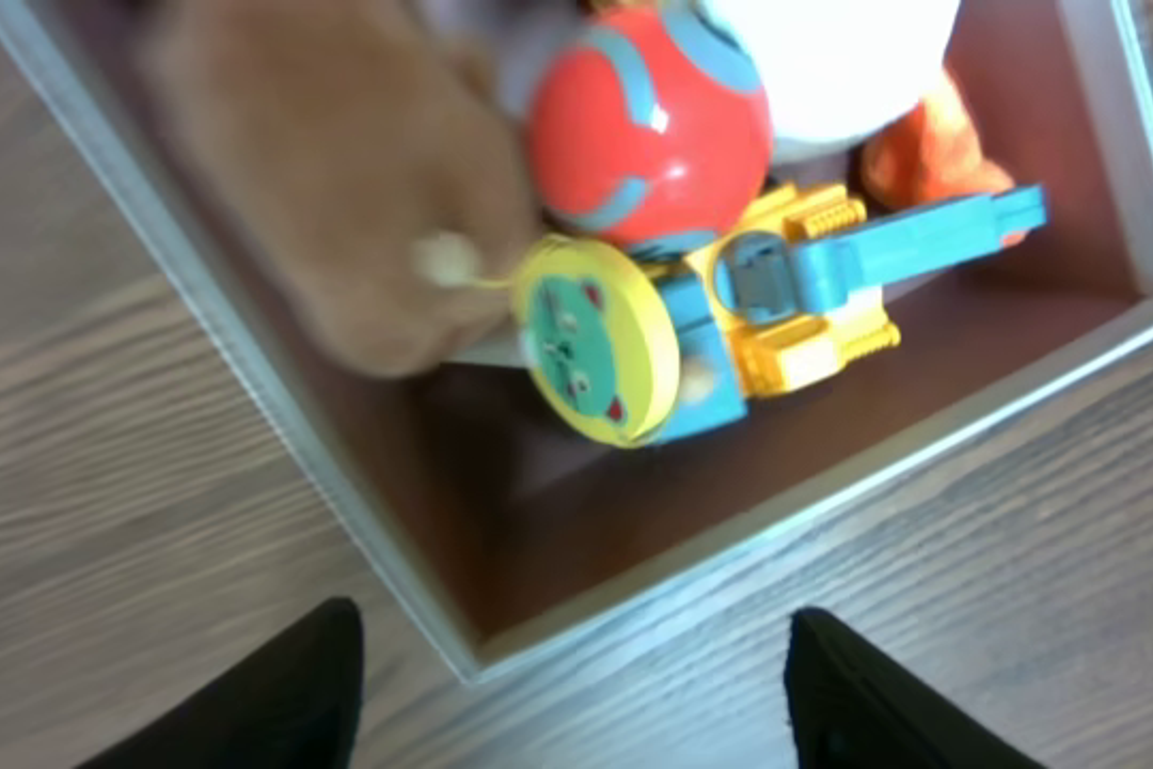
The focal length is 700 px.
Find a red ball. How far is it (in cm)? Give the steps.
Pixel: (650, 120)
Edge pixels: (576, 229), (725, 40)
Apparent span = sqrt((725 - 576)^2 + (229 - 40)^2) = 241 px
Actual span ≈ 5.1 cm
Depth = focal length * actual span / apparent span = 700 * 5.1 / 241 = 14.8 cm
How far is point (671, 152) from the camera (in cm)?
14.7
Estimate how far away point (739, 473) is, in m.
0.190
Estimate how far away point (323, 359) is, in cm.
17.3
